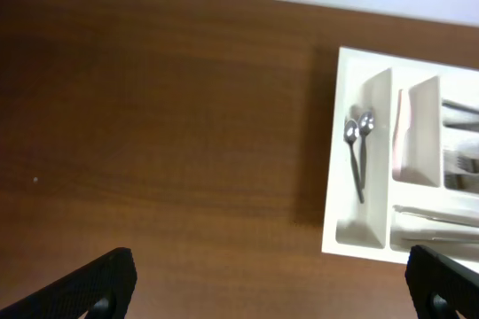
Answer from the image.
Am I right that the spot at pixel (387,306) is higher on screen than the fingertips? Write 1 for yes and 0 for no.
0
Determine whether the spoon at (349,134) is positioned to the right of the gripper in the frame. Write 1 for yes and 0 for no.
1
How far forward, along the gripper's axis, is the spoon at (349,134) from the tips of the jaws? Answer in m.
0.381
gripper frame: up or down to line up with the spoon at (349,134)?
down
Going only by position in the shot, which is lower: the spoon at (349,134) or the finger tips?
the finger tips
